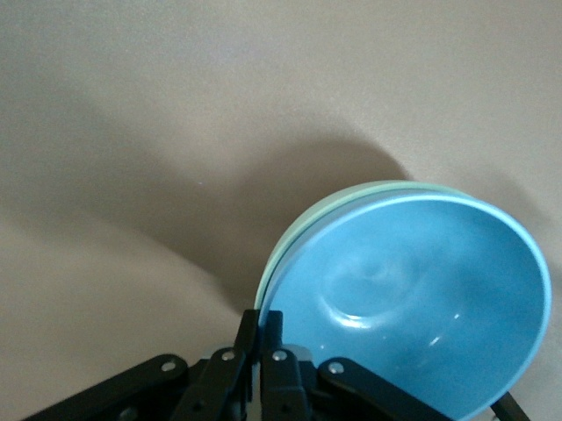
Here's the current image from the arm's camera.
| pixel (410, 309) distance to camera | 7.7 in |
| pixel (190, 131) observed depth | 6.9 in |
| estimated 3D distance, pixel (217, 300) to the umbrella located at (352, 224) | not in frame |
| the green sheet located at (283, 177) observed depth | no green sheet in view |
